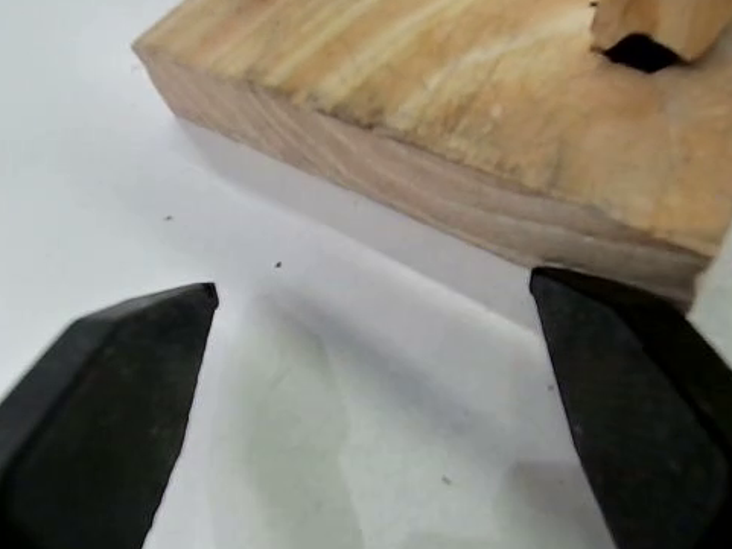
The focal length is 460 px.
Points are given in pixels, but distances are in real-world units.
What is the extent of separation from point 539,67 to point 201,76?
0.315 feet

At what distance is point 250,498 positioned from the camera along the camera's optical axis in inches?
3.75

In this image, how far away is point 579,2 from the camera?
10.7cm

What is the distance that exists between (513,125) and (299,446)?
0.080 metres

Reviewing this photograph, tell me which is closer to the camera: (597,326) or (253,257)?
(597,326)

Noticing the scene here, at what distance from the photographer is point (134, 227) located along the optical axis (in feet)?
0.465

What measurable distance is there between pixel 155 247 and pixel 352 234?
6.1 centimetres

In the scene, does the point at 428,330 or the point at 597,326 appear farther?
the point at 428,330

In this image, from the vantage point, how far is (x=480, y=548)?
8.5cm

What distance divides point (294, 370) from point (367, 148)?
0.056 meters

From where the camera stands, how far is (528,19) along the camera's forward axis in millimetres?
108

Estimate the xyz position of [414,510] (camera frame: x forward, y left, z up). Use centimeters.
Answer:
(9.0, -0.9, -4.6)

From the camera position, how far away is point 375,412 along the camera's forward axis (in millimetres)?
100

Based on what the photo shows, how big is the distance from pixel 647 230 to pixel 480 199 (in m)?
0.031

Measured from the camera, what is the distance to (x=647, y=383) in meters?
0.062

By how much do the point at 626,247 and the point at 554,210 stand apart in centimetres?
1.3

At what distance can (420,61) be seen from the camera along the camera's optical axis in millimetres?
112

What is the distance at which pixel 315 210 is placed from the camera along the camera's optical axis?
0.133 meters

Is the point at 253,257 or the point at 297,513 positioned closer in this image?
the point at 297,513

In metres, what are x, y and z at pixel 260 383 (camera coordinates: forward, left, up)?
(0.108, 0.025, -0.026)

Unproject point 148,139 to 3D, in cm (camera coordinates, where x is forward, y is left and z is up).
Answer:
(16.3, 7.9, 4.9)
